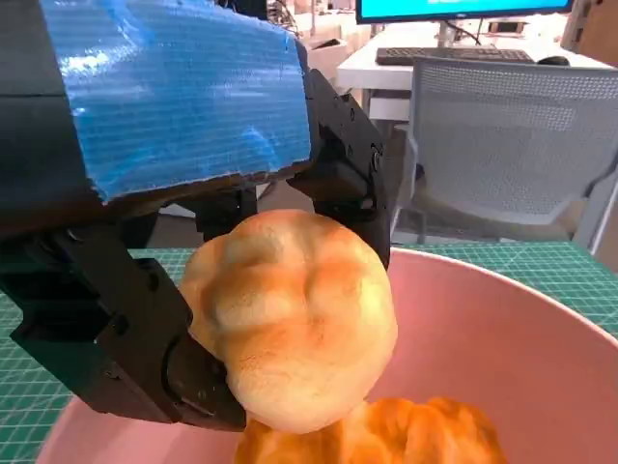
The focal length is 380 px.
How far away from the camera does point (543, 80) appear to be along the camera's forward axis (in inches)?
29.97

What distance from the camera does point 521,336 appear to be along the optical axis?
0.168 metres

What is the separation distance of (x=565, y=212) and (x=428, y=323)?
35.88 inches

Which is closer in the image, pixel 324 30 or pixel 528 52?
pixel 528 52

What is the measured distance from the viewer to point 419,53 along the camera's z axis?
1100 millimetres

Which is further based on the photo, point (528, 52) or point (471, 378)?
point (528, 52)

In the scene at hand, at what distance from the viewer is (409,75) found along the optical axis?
39.19 inches

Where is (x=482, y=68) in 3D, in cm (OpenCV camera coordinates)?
(37.2, -35.4, 80.0)

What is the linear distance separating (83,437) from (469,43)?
4.670 feet

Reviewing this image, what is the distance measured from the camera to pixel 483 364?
17.9cm

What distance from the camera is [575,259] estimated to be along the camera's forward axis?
1.161 feet

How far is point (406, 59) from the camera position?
1.057m

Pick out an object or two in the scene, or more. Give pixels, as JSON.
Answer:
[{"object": "pale bread roll", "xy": [294, 319]}]

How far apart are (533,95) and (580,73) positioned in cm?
8.4

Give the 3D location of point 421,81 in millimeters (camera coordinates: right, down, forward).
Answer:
(266, -357, 882)

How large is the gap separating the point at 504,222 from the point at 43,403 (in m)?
0.983

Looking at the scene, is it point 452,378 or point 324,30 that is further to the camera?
point 324,30

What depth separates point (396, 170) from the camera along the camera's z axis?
139.0cm
